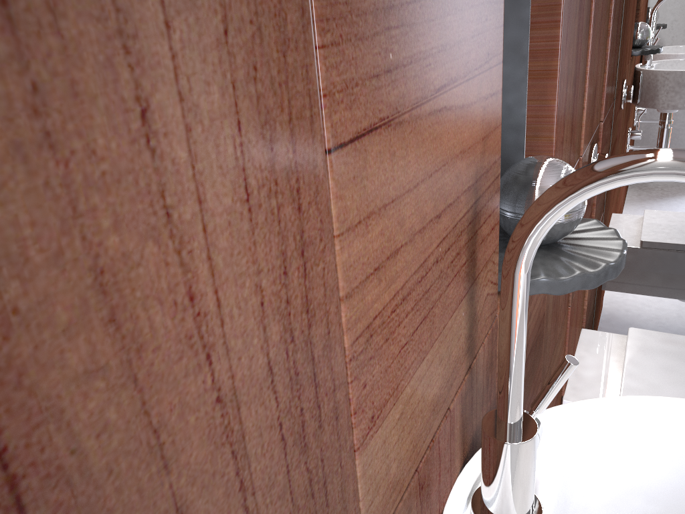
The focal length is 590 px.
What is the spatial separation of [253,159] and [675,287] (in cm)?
181

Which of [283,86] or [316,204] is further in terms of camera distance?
[316,204]

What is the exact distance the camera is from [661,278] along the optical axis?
5.64 feet

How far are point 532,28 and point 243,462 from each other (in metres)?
0.73

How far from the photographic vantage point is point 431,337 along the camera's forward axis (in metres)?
0.41

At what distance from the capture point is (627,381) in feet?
4.30

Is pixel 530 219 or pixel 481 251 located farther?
pixel 481 251

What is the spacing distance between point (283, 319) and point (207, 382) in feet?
0.15

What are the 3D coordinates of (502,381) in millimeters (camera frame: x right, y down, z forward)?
(116, 89, 428)

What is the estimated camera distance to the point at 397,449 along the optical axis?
1.22 feet

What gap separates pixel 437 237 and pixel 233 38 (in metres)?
0.24

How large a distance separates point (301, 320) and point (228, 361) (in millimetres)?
48

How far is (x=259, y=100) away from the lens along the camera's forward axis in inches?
8.0

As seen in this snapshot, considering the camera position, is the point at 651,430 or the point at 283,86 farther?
the point at 651,430

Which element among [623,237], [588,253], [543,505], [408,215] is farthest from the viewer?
[623,237]

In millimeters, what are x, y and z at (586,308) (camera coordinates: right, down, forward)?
(637, 134, 1549)

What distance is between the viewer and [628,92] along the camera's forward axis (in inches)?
61.9

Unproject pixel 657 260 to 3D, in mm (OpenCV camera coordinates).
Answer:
(905, 11, 1706)

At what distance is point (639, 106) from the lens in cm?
157

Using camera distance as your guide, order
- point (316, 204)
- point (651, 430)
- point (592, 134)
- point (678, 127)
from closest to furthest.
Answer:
1. point (316, 204)
2. point (651, 430)
3. point (592, 134)
4. point (678, 127)

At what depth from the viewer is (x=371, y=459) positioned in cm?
33

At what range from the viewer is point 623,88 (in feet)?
5.17

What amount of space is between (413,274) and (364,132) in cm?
11
